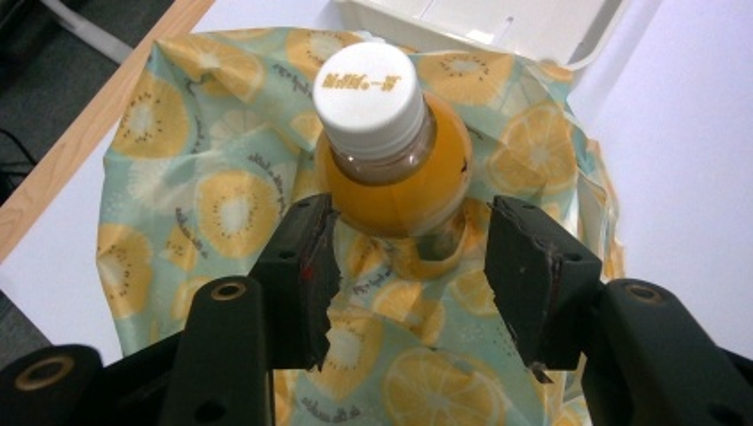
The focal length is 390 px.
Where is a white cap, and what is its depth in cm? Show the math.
Pixel: (370, 105)
Opposite edges: (351, 47), (387, 155)
Span in pixels = √((387 − 351)² + (155 − 47)²) = 114 px
Actual span ≈ 3.2 cm
Distance from the camera = focal length × actual span ÷ span in pixels = 390 × 3.2 ÷ 114 = 10.9 cm
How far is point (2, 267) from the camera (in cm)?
32.4
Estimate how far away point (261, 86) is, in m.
0.199
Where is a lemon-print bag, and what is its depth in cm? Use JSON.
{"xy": [210, 155], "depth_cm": 20.2}
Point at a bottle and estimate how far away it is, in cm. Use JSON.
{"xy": [393, 146], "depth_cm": 11.1}
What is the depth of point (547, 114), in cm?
18.6
